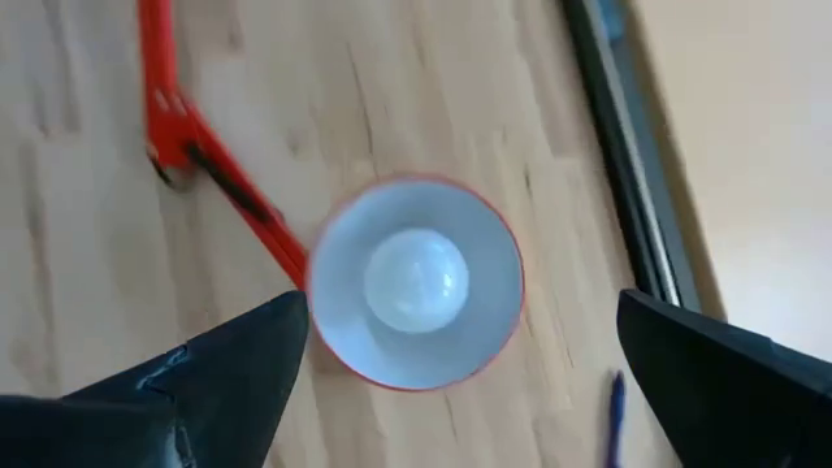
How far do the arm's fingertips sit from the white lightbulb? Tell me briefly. Close to 0.120 m.
